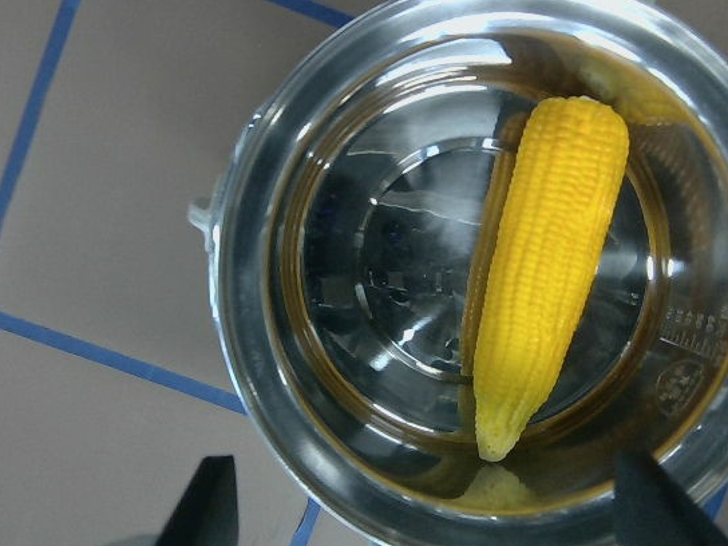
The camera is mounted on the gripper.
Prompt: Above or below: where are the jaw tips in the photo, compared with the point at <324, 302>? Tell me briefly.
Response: In the photo, the jaw tips are below the point at <324, 302>.

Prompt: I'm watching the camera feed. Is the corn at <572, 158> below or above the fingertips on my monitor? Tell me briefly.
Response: In the picture, the corn at <572, 158> is above the fingertips.

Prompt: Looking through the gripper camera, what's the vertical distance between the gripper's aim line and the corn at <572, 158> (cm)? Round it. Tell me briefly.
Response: That's 8 centimeters up, gripper frame.

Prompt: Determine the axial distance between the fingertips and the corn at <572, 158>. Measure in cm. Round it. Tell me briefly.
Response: Roughly 13 centimeters.

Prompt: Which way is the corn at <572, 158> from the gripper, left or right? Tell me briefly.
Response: Hmm, right.

